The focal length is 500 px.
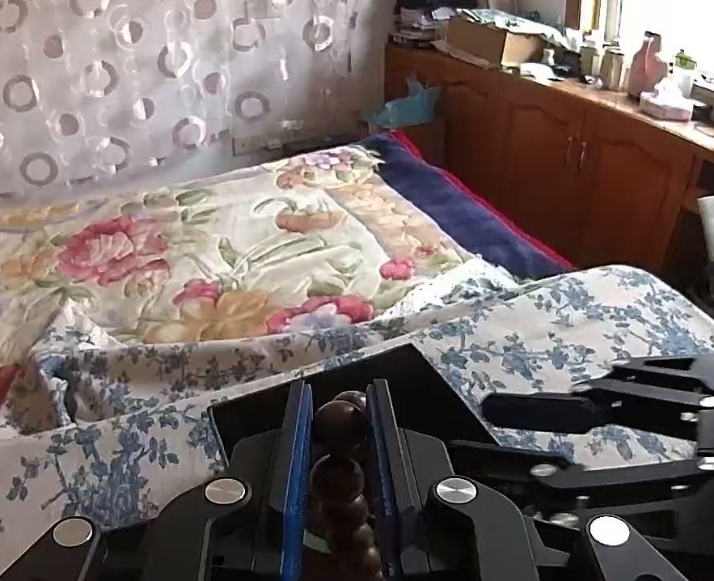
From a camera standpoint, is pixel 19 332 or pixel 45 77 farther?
pixel 45 77

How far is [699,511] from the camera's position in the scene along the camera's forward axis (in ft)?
0.387

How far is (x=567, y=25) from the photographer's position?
5.544 ft

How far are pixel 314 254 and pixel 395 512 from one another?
0.960 meters

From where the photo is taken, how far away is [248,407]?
0.856 feet

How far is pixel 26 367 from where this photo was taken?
25.33 inches

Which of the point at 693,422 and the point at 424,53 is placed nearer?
the point at 693,422

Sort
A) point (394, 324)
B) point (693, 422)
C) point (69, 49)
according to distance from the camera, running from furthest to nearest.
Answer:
point (69, 49) → point (394, 324) → point (693, 422)

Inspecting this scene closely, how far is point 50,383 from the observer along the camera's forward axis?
0.584 m

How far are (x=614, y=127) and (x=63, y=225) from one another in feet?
5.111

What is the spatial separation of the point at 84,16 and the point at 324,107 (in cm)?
111.7

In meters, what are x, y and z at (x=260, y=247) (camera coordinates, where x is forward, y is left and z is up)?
(1.053, 0.206, 0.092)

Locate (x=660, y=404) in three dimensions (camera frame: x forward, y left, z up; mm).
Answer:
(181, -130, -49)

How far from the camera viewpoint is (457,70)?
5.887 ft

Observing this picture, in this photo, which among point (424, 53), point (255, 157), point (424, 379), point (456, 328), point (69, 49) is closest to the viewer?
point (424, 379)

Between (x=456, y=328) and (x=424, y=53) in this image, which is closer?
(x=456, y=328)

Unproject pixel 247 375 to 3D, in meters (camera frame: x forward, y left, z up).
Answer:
(0.582, 0.130, -0.102)

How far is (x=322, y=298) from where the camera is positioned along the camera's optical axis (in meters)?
0.889

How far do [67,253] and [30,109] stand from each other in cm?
98.5

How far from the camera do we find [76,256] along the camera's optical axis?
39.81 inches

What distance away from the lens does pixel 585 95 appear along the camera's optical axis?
53.66 inches

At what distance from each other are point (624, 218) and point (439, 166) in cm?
83.5

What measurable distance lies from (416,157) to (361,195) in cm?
27.3
